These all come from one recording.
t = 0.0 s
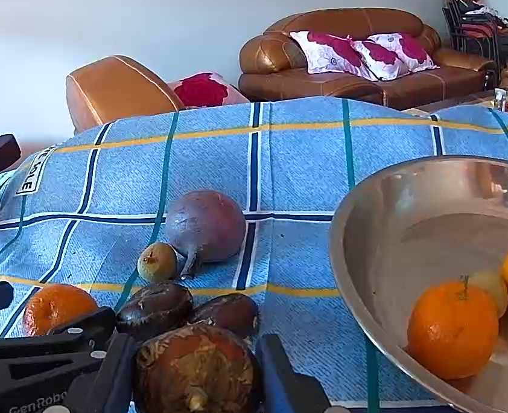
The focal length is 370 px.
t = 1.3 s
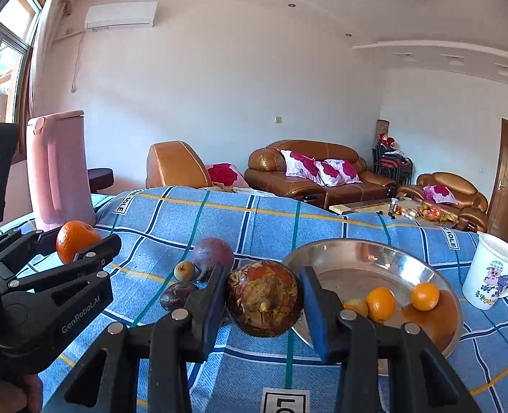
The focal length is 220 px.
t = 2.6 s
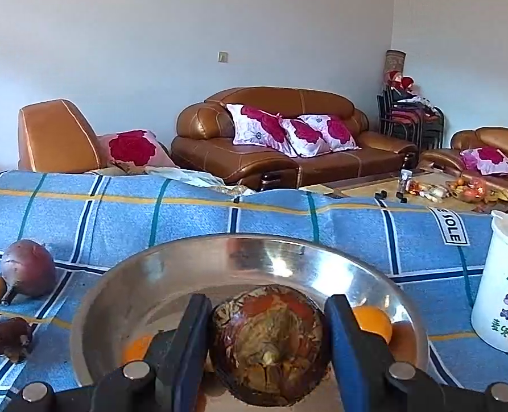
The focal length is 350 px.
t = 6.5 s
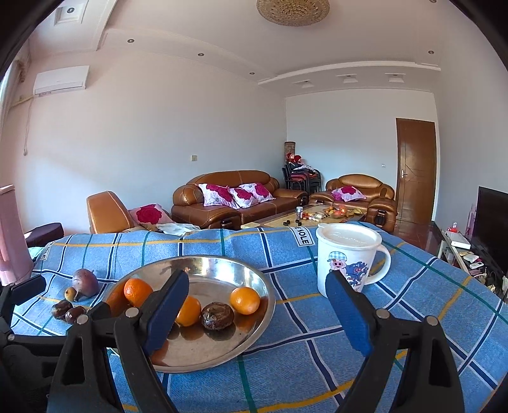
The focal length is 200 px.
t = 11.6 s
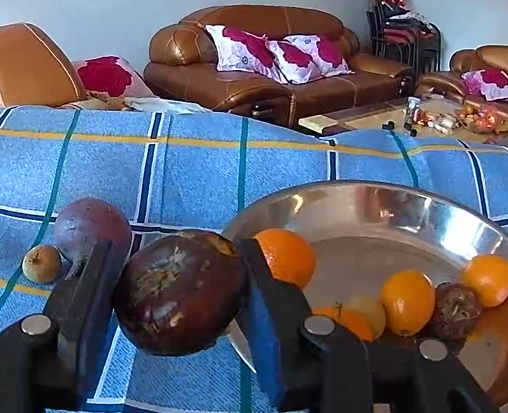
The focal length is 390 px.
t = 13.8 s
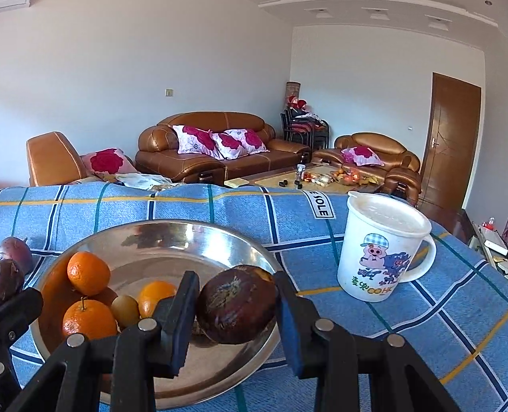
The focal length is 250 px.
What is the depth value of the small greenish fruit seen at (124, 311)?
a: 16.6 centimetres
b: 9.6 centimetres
a
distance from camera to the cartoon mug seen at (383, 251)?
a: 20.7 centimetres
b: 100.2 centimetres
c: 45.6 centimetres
a
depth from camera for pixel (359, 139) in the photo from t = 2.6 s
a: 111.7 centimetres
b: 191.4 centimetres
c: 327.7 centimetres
c
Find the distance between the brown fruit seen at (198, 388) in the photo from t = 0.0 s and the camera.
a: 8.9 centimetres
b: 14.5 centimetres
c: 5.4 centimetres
a
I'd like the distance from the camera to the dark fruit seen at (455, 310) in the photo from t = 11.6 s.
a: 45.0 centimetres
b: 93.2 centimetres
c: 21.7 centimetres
c
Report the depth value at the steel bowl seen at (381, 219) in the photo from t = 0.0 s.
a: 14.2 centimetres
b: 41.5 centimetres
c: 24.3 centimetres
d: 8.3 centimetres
c
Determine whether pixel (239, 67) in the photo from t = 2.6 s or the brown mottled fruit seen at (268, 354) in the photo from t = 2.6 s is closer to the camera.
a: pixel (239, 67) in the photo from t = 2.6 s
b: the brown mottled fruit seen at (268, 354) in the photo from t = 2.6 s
b
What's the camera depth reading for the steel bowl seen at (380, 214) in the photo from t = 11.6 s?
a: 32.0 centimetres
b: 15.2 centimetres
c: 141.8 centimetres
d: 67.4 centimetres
a
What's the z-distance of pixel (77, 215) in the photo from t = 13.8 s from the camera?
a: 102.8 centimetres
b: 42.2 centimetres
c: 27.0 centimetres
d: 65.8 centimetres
c
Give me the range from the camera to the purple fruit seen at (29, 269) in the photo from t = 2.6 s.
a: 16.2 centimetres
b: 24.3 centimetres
b
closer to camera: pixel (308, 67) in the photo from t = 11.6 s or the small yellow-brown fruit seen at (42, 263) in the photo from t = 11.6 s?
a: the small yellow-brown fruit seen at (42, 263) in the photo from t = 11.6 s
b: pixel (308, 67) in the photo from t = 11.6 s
a
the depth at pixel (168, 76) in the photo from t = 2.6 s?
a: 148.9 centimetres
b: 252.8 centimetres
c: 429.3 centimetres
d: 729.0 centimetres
b
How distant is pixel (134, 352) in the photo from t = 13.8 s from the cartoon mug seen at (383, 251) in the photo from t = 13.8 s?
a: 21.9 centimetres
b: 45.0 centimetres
a
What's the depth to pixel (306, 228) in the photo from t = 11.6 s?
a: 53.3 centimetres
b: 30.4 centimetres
b
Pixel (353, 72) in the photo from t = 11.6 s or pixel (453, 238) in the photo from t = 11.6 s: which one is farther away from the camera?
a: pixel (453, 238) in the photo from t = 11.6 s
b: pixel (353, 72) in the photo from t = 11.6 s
b
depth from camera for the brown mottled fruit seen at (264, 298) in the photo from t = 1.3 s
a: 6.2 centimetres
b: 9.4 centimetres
b
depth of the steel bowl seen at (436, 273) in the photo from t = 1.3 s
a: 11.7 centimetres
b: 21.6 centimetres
b
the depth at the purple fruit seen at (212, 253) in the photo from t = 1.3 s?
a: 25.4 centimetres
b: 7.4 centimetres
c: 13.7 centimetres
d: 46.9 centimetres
a
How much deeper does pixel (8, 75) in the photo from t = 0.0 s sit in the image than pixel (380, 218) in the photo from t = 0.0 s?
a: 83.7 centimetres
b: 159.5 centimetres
b
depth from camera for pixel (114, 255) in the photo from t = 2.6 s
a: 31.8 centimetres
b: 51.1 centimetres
a
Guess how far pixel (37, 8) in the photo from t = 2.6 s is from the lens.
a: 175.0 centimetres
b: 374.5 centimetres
a
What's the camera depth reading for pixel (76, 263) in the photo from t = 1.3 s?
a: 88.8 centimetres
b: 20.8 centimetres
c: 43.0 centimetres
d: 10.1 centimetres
d
